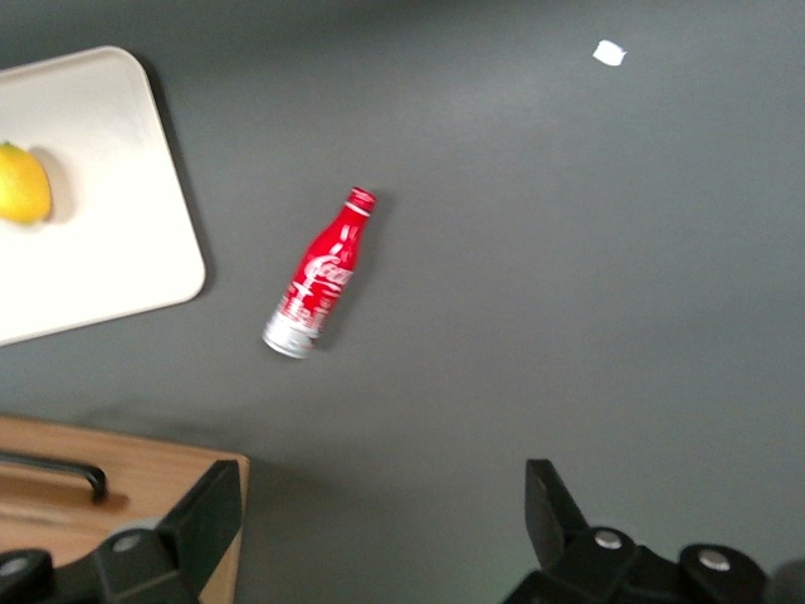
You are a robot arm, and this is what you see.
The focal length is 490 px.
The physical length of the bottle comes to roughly 18.5 cm.
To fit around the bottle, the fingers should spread 5.0 cm.
